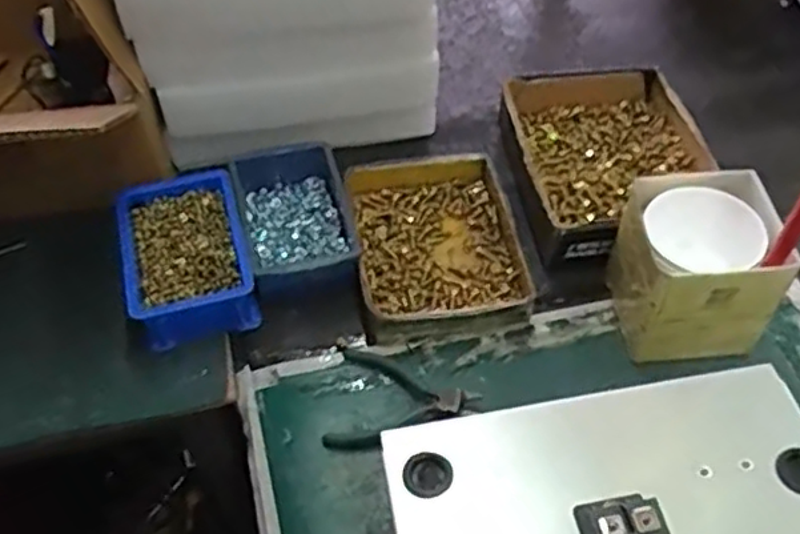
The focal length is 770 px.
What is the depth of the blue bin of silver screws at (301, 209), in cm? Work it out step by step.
Endpoints: (279, 149), (311, 285)
Physical size ≈ 12.4 cm
Size in the image = √((311 - 279)² + (285 - 149)²) = 140 px
Distance from the camera = focal length · physical size / size in the image = 770 · 12.4 / 140 = 68.2 cm
